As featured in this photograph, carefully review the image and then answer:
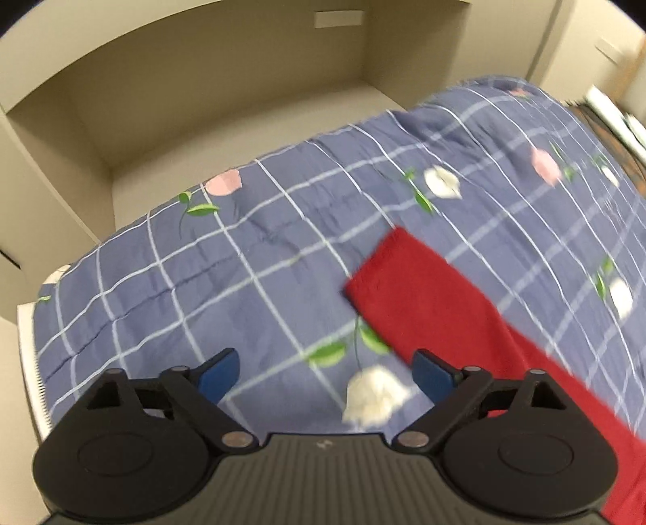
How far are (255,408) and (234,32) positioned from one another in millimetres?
1277

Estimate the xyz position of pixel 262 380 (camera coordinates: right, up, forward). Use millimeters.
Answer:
(-45, -72, 207)

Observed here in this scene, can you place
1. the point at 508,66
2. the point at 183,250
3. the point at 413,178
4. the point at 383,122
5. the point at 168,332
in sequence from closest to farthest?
the point at 168,332 → the point at 183,250 → the point at 413,178 → the point at 383,122 → the point at 508,66

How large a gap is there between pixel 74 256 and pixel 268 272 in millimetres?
848

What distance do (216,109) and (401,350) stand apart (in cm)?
133.6

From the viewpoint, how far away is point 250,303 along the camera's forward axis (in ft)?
0.75

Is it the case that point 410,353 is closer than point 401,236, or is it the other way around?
point 410,353

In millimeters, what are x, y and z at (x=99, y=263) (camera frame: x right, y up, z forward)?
(-226, 17, 239)

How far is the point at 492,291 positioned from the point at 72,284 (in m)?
0.42

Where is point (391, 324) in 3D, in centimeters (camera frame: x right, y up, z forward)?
(5.2, -3.4, 22.9)

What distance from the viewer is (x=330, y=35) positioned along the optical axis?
1.04 meters

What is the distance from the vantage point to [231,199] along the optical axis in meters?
0.27

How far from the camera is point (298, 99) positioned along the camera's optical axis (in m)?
1.28

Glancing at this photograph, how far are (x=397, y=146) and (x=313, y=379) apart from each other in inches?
10.71

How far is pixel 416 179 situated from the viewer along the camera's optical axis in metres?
0.30

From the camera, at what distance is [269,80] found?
1128 mm

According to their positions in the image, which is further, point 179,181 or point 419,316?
point 179,181

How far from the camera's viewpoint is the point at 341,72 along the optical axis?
4.121 feet

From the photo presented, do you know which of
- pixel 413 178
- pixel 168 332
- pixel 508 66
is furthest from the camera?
pixel 508 66

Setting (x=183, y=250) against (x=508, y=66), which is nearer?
(x=183, y=250)

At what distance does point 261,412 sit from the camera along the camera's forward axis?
7.78 inches

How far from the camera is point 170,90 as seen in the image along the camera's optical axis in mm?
922

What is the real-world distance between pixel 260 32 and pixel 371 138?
1063 mm
